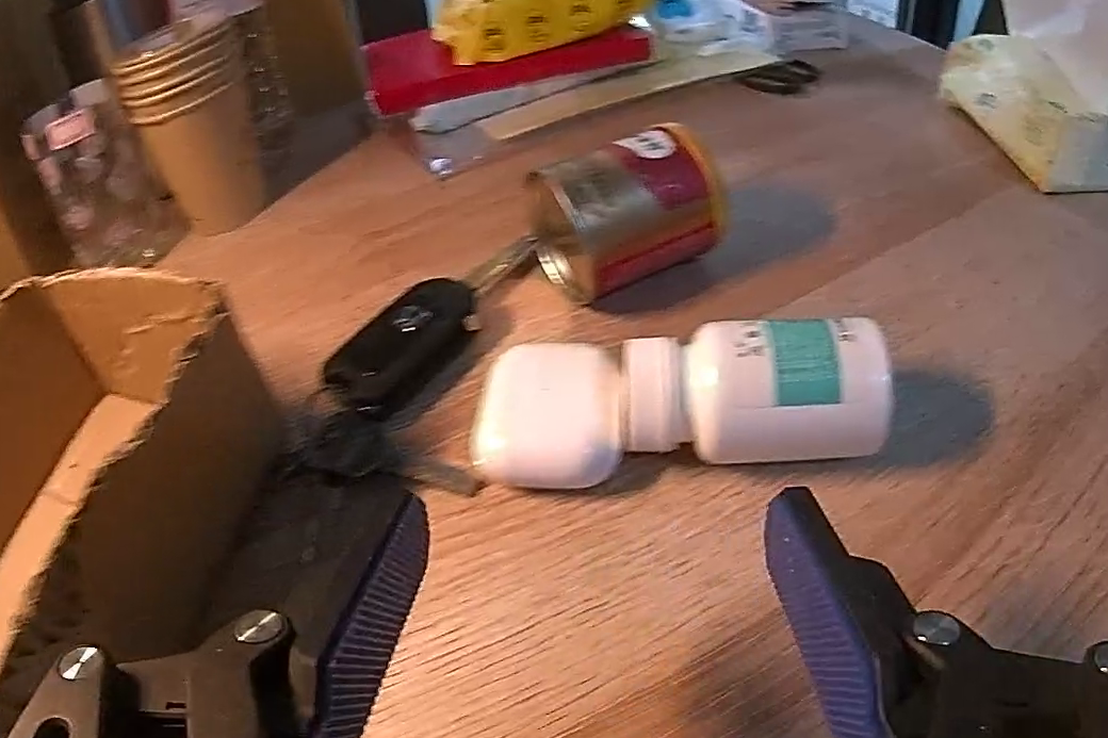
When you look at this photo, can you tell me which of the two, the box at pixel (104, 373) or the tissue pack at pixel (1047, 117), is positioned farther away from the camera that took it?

tissue pack

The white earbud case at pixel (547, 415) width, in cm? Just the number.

4

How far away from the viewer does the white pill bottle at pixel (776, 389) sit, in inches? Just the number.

7

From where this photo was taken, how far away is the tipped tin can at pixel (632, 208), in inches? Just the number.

9

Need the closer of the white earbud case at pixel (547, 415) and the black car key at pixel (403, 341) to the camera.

white earbud case

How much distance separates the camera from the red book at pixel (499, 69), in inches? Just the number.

15

